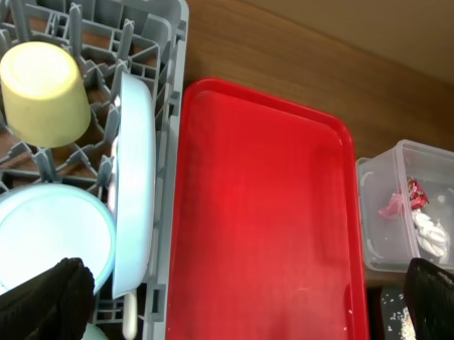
Prompt: What would a ruler say the cup is, lengthwise in cm?
Response: 10.0

Prompt: What's the distance to the white cutlery handle from the camera position in cm?
Response: 31.0

Prompt: Estimate the distance from the camera to the cup. (in cm)
Response: 26.5

